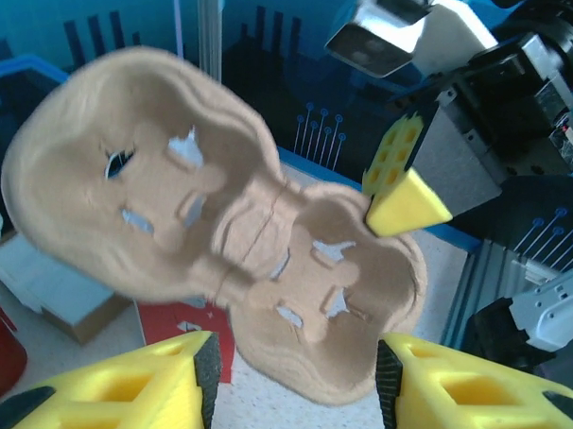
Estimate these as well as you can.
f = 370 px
In this picture, how far from the camera is the carrier located at (225, 226) (mm)? Number only.

174

ok so the spot at pixel (121, 274) and the spot at pixel (164, 111), which one is further away from the camera in this shot

spot at pixel (164, 111)

depth of the spot at pixel (329, 305)
Measure in mm. Number only.

227

Check if the spot at pixel (294, 412) is closer to camera than the spot at pixel (166, 68).

No

